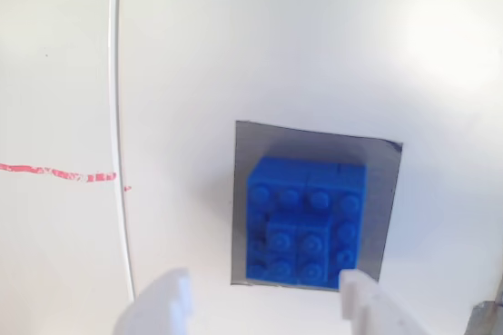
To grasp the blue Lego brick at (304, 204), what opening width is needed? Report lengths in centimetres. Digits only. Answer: 3.2
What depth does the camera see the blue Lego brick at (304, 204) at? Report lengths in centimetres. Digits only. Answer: 13.5
